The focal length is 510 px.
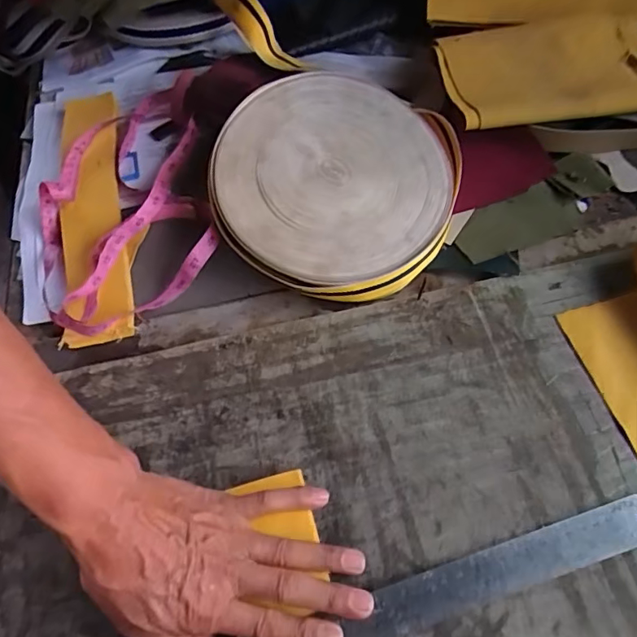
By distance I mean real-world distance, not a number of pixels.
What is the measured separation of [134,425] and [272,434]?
0.11m

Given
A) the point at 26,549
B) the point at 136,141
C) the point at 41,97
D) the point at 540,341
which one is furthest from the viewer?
the point at 41,97

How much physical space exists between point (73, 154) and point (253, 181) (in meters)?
0.20

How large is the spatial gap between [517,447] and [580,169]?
12.21 inches

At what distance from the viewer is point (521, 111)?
515mm

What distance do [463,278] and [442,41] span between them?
11.38 inches

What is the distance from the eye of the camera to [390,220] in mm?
442

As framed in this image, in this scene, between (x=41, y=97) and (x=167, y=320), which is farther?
(x=41, y=97)

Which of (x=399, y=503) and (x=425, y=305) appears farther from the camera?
(x=425, y=305)

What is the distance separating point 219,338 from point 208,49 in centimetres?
42.8

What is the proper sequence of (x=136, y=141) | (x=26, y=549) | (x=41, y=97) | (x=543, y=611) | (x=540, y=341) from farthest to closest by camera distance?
(x=41, y=97), (x=136, y=141), (x=540, y=341), (x=26, y=549), (x=543, y=611)

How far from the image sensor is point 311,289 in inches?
16.87

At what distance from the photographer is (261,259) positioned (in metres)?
0.43

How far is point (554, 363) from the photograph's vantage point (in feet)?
1.32

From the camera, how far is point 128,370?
1.367 feet

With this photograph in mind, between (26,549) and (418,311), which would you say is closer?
(26,549)

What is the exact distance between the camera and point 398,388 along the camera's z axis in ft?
1.29

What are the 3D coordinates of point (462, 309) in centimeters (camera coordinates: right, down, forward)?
(12.2, -0.8, 43.0)

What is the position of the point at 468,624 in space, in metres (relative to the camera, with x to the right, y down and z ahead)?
(0.093, 0.189, 0.318)

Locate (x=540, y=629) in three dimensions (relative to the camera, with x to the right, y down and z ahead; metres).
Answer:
(0.137, 0.191, 0.316)

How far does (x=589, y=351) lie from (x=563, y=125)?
25.6cm

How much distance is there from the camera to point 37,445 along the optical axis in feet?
0.87

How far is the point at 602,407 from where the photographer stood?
1.256 feet
